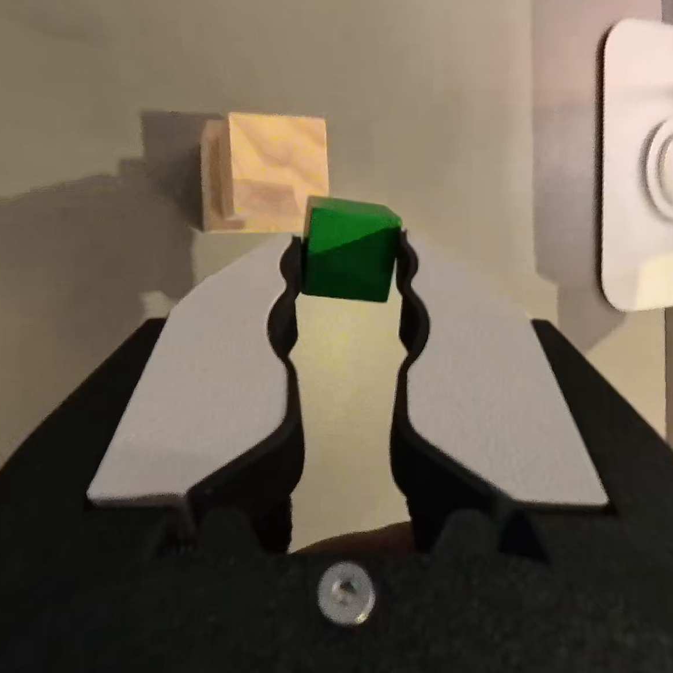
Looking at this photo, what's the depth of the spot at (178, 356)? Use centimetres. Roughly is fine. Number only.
9
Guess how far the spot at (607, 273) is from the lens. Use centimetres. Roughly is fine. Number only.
36
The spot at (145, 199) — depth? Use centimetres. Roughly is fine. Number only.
24
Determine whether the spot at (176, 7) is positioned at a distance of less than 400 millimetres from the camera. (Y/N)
Y.
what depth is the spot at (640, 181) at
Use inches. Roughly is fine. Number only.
14
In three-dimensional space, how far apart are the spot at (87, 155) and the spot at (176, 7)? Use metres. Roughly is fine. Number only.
0.09
